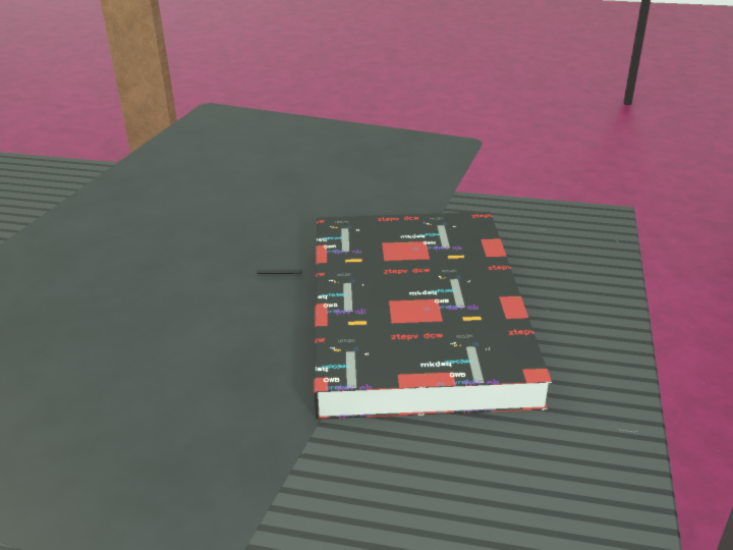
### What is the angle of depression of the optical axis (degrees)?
34°

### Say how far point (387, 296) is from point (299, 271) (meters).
0.108 meters

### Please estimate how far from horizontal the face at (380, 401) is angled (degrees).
90°

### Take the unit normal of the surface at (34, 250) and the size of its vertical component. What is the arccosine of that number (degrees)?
0°

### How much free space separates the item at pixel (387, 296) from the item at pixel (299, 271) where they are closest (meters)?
0.014 meters

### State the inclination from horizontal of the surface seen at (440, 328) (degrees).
0°

